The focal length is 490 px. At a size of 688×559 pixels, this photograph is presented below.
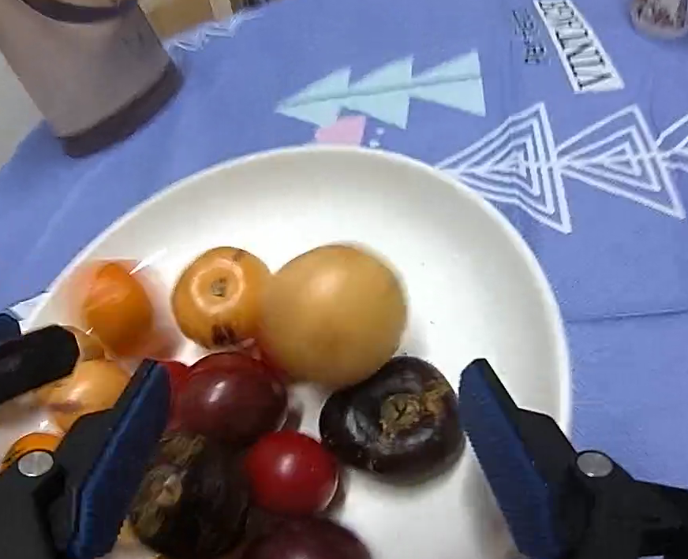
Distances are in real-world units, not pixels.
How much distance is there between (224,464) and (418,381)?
2.64 inches

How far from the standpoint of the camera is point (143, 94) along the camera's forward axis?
42.5 centimetres

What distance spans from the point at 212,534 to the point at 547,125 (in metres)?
0.262

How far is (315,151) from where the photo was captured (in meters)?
0.237

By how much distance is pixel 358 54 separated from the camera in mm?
380

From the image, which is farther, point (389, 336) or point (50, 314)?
point (50, 314)

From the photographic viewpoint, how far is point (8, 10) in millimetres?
307

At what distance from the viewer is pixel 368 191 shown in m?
0.226

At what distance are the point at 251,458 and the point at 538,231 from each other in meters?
0.158

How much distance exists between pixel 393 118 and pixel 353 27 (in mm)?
176

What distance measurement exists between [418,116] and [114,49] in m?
0.299

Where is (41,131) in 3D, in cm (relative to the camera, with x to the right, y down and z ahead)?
(-40.6, -19.5, 53.7)

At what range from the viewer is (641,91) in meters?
0.248

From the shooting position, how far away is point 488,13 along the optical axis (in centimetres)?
36.6

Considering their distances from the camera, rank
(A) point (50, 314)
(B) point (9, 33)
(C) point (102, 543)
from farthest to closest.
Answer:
1. (B) point (9, 33)
2. (A) point (50, 314)
3. (C) point (102, 543)

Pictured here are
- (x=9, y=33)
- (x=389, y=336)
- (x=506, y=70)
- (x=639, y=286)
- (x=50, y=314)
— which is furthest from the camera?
(x=9, y=33)

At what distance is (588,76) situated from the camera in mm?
272

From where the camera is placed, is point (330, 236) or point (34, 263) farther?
point (34, 263)

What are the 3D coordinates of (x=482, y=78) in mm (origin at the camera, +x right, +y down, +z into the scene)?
(98, -137, 305)

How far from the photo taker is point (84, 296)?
0.648ft

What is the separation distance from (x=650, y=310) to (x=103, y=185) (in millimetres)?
403

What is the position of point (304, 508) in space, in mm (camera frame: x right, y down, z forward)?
(-11, 70, 136)

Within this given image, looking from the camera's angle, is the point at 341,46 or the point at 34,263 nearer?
the point at 34,263
